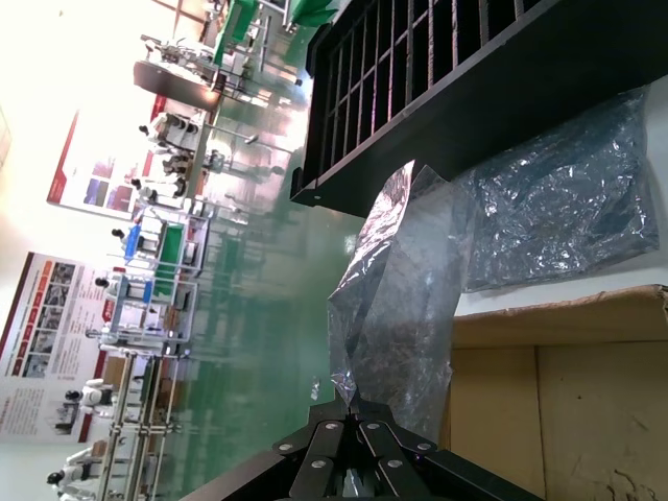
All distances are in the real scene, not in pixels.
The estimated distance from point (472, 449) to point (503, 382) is 0.09 m.
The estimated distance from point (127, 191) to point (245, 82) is 2.83 m.
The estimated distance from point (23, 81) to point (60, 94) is 0.51 m.
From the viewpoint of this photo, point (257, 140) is 5.35 m away.
